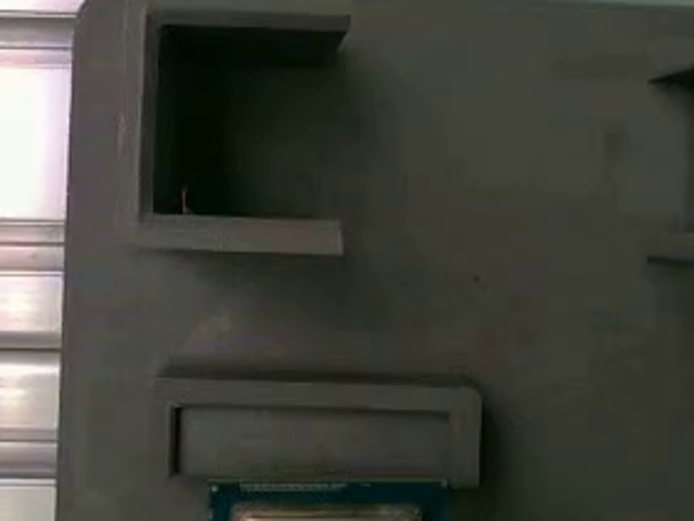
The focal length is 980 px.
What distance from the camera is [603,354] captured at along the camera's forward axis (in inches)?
7.44

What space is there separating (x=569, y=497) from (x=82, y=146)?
11.2 cm

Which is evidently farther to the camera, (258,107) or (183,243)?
(258,107)

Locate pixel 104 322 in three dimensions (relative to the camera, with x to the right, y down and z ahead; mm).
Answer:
(-45, 11, 179)

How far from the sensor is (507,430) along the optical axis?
0.188 metres

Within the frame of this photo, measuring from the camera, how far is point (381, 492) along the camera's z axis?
0.157 meters

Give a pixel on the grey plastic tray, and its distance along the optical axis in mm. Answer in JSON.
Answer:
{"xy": [591, 398], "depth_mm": 189}

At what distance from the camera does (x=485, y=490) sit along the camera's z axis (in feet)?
0.617

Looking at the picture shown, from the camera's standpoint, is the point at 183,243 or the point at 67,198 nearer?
the point at 183,243

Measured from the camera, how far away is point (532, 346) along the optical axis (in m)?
0.187

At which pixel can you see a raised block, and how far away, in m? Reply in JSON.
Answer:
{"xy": [319, 425], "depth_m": 0.175}

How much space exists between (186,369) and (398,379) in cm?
3.9

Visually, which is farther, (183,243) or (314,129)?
(314,129)

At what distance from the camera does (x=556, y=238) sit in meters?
0.187

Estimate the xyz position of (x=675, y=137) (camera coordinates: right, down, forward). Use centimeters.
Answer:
(6.2, -2.4, 18.8)

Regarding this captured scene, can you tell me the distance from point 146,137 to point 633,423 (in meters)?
0.108

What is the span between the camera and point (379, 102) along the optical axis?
18.2cm

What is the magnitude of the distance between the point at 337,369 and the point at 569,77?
0.070 m

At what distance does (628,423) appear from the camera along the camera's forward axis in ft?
0.624
